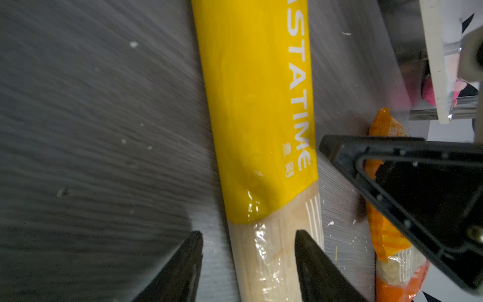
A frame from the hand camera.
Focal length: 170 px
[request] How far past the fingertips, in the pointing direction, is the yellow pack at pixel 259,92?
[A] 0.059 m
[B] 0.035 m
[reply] B
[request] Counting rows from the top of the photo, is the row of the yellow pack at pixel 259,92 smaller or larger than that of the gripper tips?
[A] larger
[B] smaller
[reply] B
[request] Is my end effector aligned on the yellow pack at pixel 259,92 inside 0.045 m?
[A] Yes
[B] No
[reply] B
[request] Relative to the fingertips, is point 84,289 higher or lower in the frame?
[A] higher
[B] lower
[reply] B
